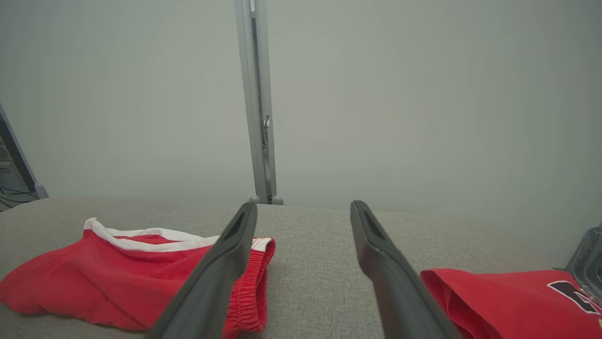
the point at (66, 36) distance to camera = 0.658 m
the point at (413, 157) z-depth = 0.645 m
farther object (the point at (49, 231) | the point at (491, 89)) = the point at (491, 89)
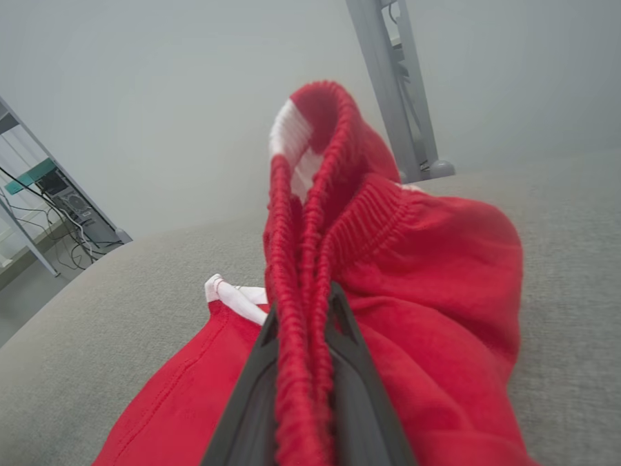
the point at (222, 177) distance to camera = 0.826 m
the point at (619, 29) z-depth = 0.410 m
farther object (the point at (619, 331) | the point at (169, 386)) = the point at (169, 386)
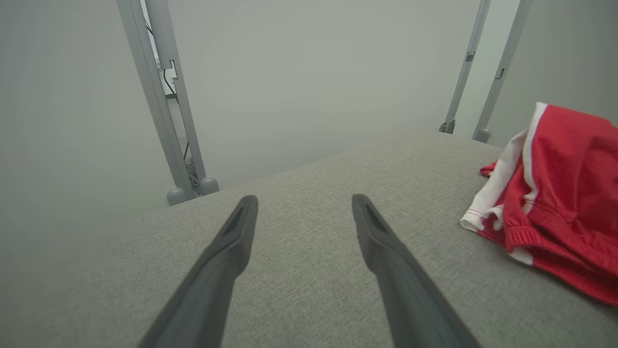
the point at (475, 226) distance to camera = 0.232 m
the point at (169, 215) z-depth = 0.280 m
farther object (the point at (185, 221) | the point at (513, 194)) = the point at (185, 221)
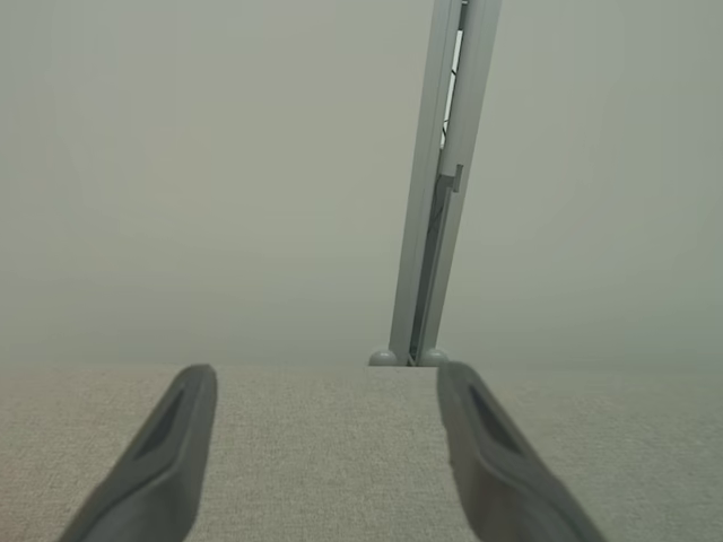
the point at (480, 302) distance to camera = 0.797 m
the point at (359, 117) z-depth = 0.688 m
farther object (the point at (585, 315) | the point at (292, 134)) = the point at (585, 315)
